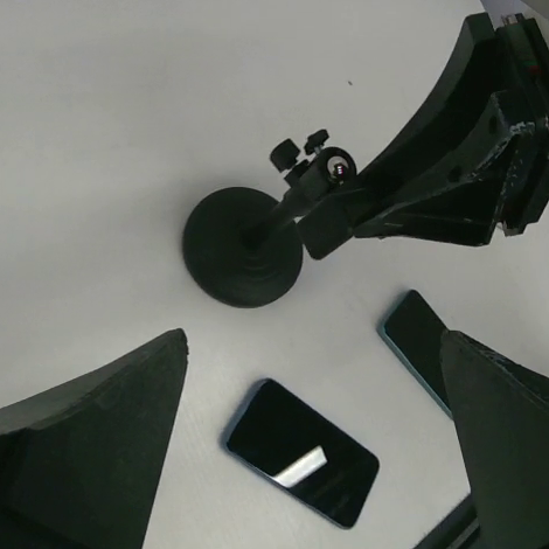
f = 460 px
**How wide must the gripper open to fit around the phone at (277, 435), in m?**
0.068 m

